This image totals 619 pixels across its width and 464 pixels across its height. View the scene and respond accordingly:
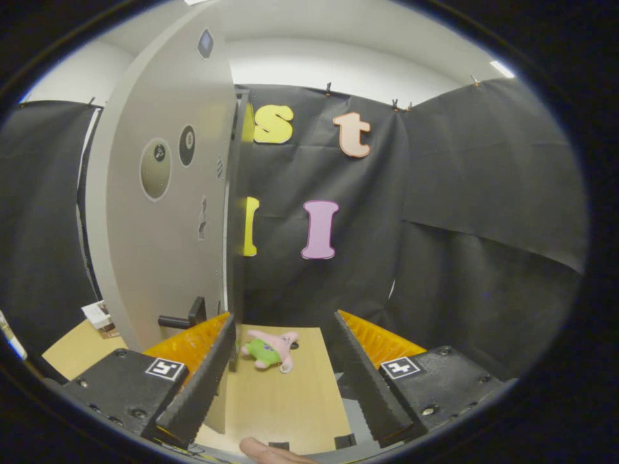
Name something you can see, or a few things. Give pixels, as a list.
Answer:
- small box [99, 316]
- dark lever handle [175, 322]
- bench [285, 406]
- cabinet door [162, 193]

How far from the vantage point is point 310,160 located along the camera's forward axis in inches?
33.75

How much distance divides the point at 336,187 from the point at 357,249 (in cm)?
33.7

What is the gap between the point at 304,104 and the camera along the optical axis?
2.661 feet

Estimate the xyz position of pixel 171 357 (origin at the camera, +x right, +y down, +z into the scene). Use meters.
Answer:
(-0.069, 0.078, 0.070)

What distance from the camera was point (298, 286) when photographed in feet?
3.120

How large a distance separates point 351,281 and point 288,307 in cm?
34.5

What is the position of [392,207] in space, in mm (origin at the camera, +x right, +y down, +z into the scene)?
(400, -135, 934)

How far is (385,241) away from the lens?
37.86 inches

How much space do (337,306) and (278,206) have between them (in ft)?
2.091

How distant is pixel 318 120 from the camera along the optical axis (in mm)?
838

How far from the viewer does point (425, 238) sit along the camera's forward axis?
0.843 metres

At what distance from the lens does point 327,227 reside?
2.991 ft

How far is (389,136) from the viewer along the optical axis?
2.864ft

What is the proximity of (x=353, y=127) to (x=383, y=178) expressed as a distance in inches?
12.40
